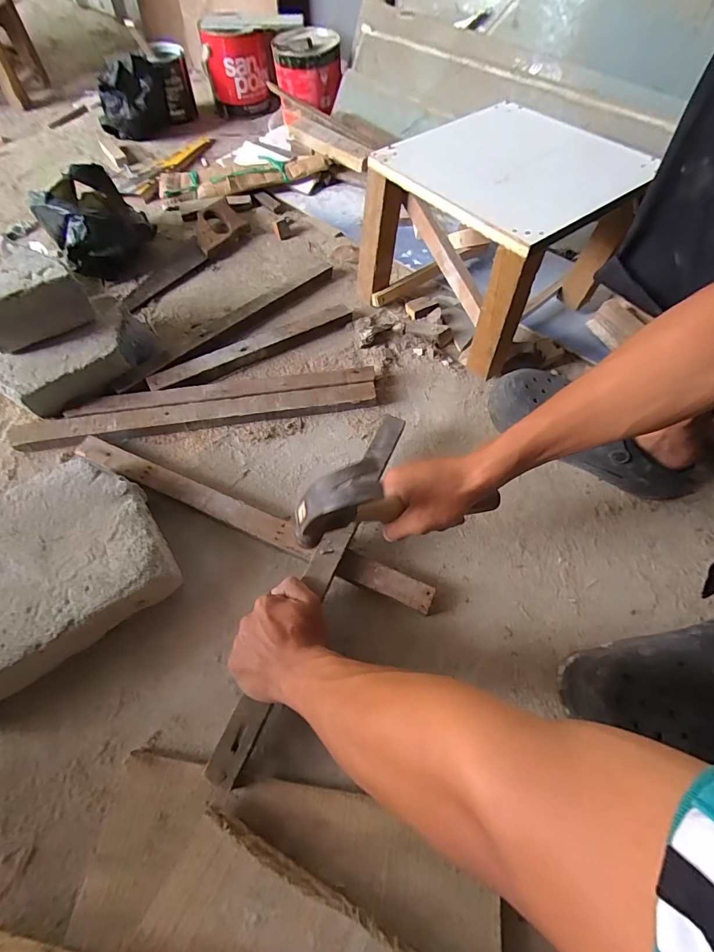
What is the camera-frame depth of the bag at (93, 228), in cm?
73.9
